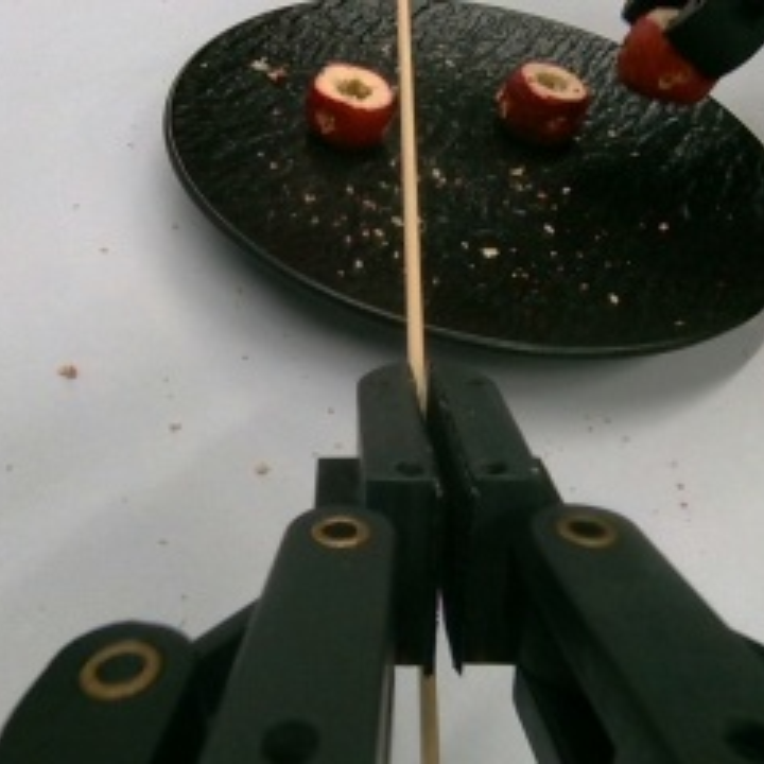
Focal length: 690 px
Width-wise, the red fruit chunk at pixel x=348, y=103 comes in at 28mm.
